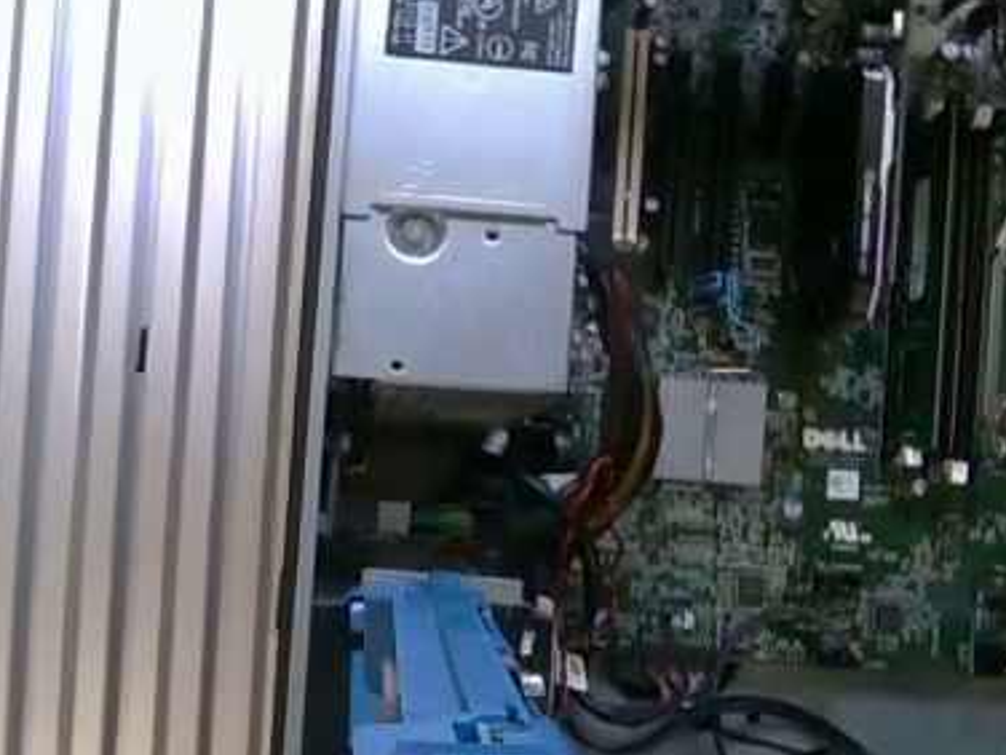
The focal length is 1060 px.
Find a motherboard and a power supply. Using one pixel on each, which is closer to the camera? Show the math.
Motherboard: pixel (913, 341), depth ≈ 43.0 cm
Power supply: pixel (456, 127), depth ≈ 28.3 cm
Compare the depths: 28.3 < 43.0
Closer to the camera: power supply
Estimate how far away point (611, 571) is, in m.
0.432
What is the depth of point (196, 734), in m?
0.454
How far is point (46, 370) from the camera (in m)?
0.455
